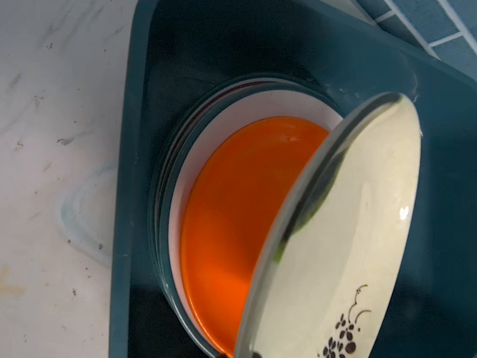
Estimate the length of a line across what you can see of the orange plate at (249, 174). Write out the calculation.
Real size: about 12.2 cm
Edges: (194, 315), (279, 116)
Size in the image = sqrt((279 - 194)^2 + (315 - 116)^2) = 216 px
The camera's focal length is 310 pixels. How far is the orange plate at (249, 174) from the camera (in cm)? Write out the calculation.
Depth = focal length * real size / size in the image = 310 * 12.2 / 216 = 17.5 cm
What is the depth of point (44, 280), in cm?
18.5
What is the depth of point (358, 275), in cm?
17.1
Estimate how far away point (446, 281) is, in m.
0.330
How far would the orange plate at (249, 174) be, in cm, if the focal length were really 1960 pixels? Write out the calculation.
Depth = focal length * real size / size in the image = 1960 * 12.2 / 216 = 110.7 cm
